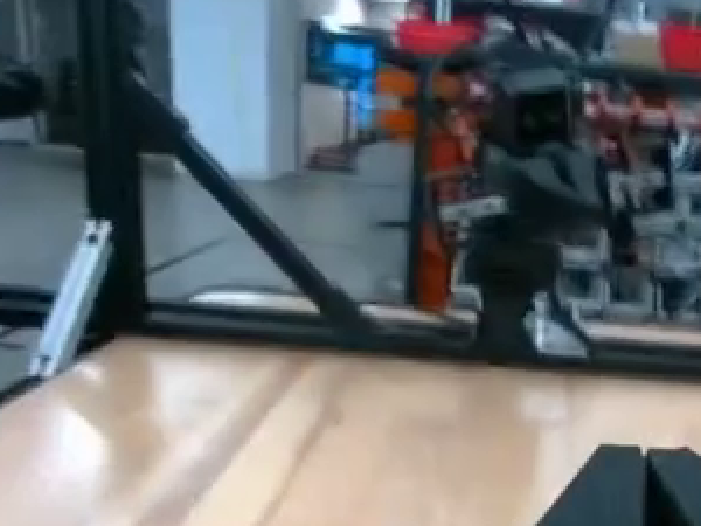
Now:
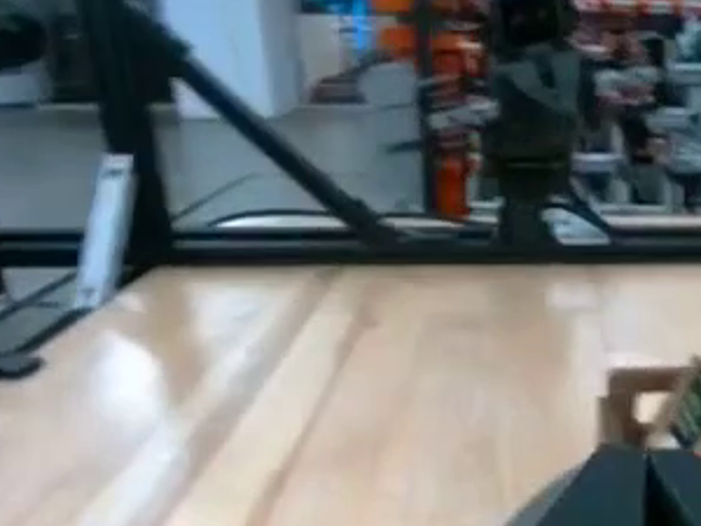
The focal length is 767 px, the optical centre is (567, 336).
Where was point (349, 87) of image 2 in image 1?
[345, 159]
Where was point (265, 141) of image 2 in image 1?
[253, 223]
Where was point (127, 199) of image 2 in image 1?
[100, 269]
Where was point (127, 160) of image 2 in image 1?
[106, 227]
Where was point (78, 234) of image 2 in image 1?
[45, 296]
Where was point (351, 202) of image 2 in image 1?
[332, 291]
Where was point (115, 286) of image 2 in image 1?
[75, 354]
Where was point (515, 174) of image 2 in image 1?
[499, 277]
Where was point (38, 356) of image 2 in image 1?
out of view
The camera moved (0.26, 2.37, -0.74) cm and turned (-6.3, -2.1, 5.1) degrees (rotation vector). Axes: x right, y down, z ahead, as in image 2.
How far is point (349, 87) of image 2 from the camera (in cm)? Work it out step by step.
In image 1: (345, 159)
Lens distortion: small
Corrected for the turn = (345, 159) rotated by (6.3, 2.1, -5.1) degrees = (350, 90)
Parallax in y = 90 - 87 = 3 px, too small to triangulate
Estimated depth ≈ 456.9 cm
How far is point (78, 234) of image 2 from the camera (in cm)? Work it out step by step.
In image 1: (45, 296)
Lens distortion: small
Corrected for the turn = (45, 296) rotated by (6.3, 2.1, -5.1) degrees = (76, 258)
Parallax in y = 258 - 234 = 24 px
Pixels from centre = 258 - 336 = -78 px
Depth = (focal length · move down - pixels from centre · move ahead) / parallax = (767 · 2.37 - (-78) · (-0.74)) / 24 = (1817.79 - 57.72) / 24 = 1760.07 / 24 = 73.3 cm
